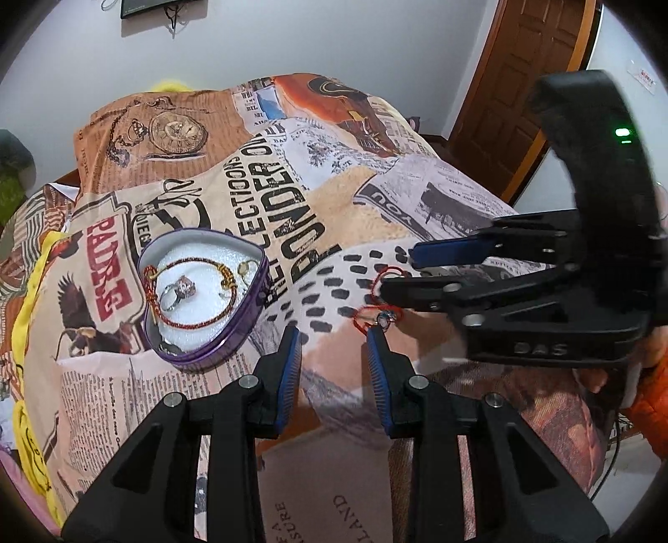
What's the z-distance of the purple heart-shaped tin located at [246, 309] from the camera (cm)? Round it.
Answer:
16 cm.
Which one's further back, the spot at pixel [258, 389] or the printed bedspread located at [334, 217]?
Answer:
The printed bedspread located at [334, 217].
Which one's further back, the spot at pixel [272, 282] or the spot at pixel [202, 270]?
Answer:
The spot at pixel [272, 282].
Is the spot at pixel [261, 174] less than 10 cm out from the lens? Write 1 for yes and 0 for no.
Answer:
0
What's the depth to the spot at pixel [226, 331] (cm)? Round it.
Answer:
14 cm.
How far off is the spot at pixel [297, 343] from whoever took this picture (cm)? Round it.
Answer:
11 cm.
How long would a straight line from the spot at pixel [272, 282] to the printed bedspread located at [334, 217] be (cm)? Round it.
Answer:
7 cm.
